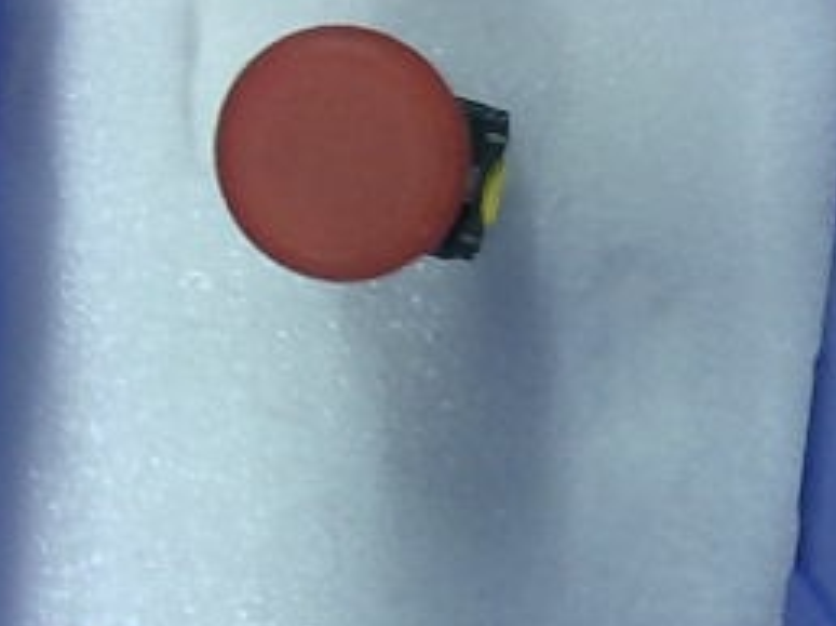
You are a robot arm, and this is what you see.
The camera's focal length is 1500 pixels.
**Question:** How far should the jaws open to grab the red button?
**Answer:** 3.7 centimetres.

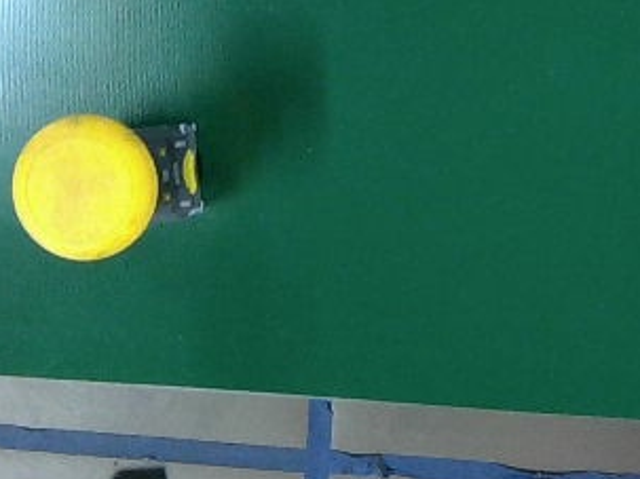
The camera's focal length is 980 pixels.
**Question:** How far should the jaws open to grab the yellow button located at 85,180?
**Answer:** 4.1 centimetres.

